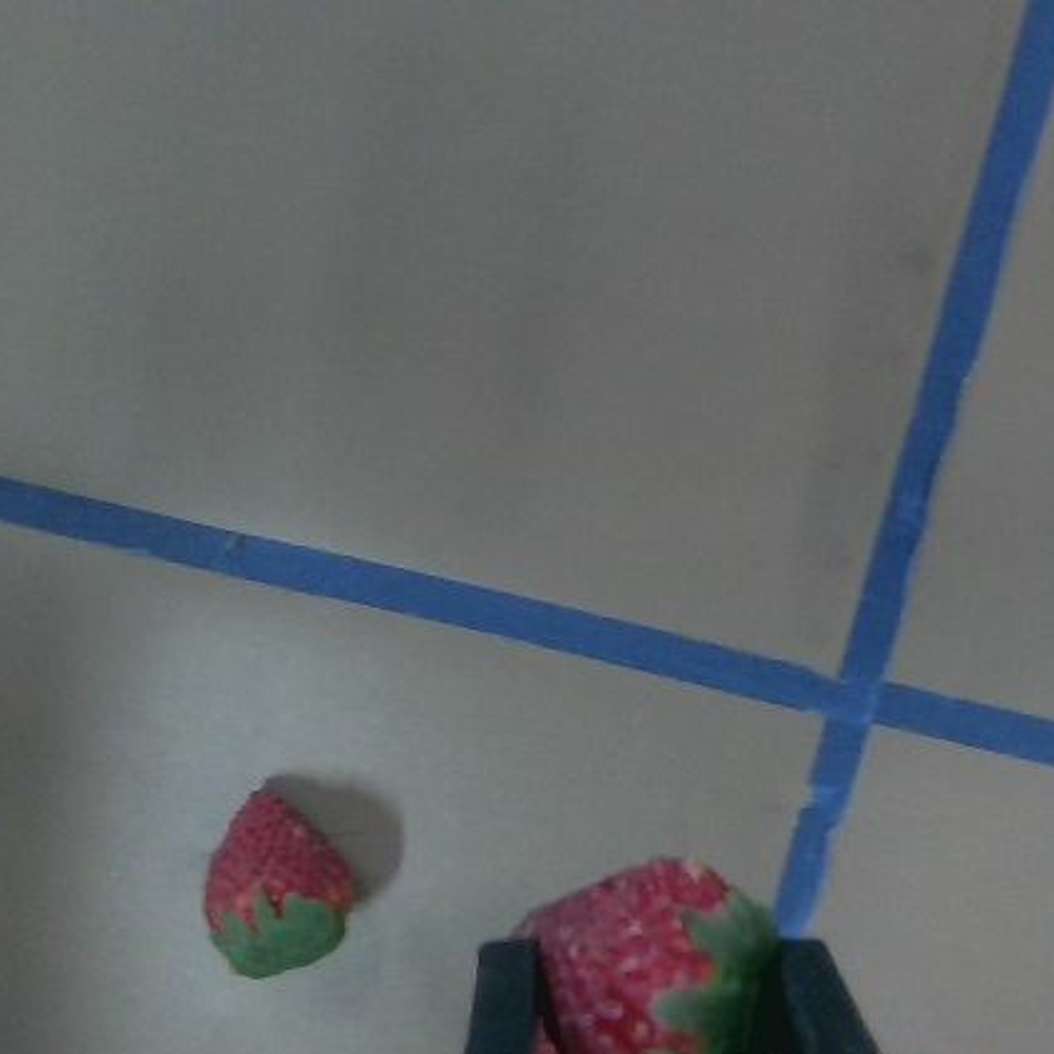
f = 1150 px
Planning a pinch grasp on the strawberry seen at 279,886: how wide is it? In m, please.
approx. 0.032 meters
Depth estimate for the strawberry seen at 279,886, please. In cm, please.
approx. 23.6 centimeters
